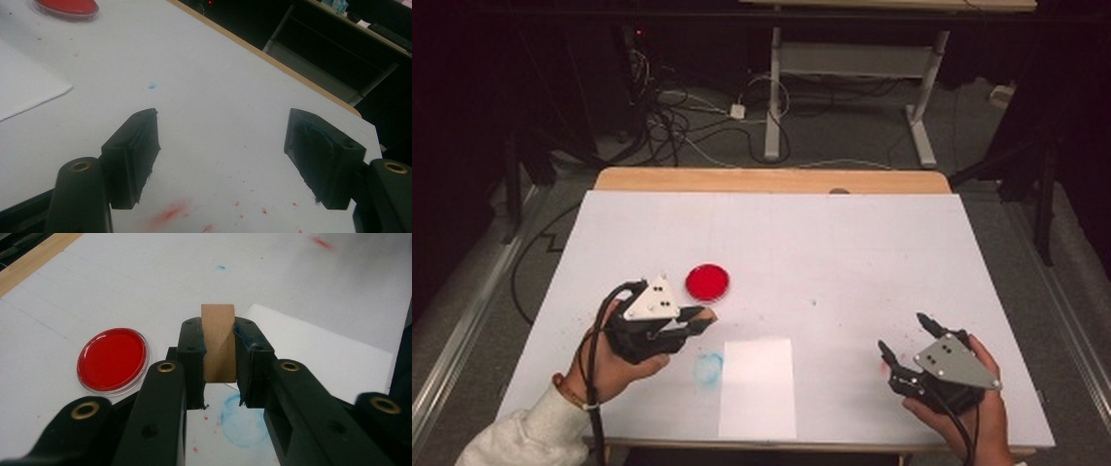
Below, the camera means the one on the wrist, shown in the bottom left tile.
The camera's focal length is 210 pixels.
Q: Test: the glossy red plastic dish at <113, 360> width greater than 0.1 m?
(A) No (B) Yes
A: (A)
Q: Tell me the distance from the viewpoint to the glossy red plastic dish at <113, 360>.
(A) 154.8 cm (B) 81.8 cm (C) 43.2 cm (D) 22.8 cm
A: (D)
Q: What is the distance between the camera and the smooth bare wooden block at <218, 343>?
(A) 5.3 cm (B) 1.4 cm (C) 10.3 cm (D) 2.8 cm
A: (C)
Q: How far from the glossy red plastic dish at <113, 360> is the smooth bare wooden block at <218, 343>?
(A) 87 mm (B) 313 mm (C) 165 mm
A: (C)
